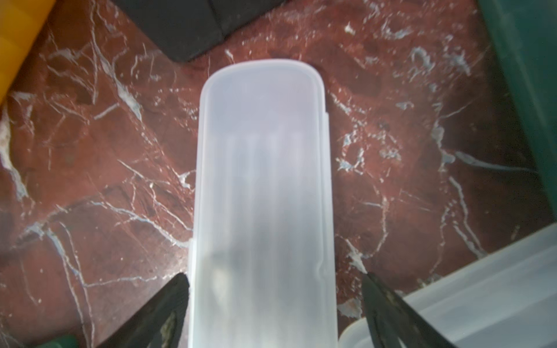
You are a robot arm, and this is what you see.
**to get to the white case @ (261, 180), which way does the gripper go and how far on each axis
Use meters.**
You'd move 0.008 m to the left, 0.028 m up and 0.045 m forward.

